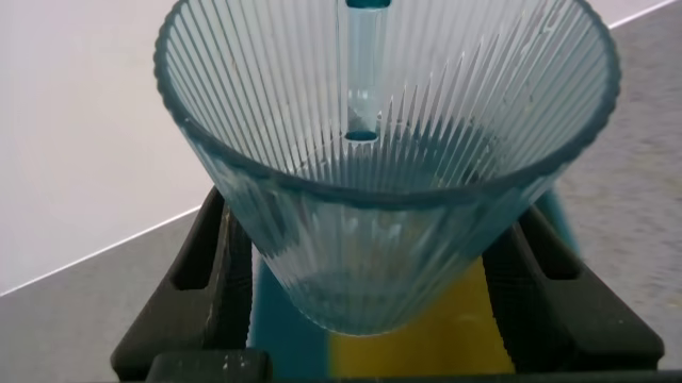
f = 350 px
closer to camera: the point at (90,207) or the point at (607,223)?
Answer:
point at (607,223)
I need to know: is the point at (313,338) over 10 centimeters from the camera? Write 1 for yes and 0 for no.
Answer:
1
What's the 3D distance the point at (90,207) to the point at (607,223) in centimetres?
Answer:
59.1
Which of the point at (297,339) or the point at (114,129) is the shorter distance from the camera?
Answer:
point at (297,339)
Depth ordering question: the point at (63,320) in front of the point at (86,27) relative to the camera? Write 1 for yes and 0 for no.
Answer:
0
Now find how far the point at (114,129) is from the point at (313,338). In centimetres, please.
Answer:
30.7
